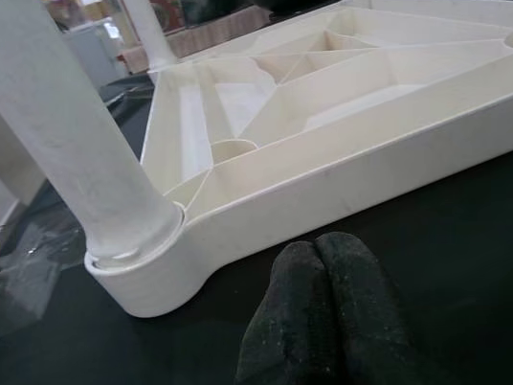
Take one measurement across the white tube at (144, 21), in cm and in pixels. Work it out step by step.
True size: about 3.2 cm
Endpoints: (134, 26), (156, 17)
Size in the image = sqrt((156 - 134)^2 + (26 - 17)^2) = 24 px
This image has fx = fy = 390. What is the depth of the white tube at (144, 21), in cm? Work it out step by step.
Distance from the camera = focal length * true size / size in the image = 390 * 3.2 / 24 = 52.0 cm
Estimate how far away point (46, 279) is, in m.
0.266
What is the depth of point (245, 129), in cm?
26.2
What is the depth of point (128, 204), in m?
0.163
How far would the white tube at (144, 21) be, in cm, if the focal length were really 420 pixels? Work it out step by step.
Distance from the camera = focal length * true size / size in the image = 420 * 3.2 / 24 = 56.0 cm
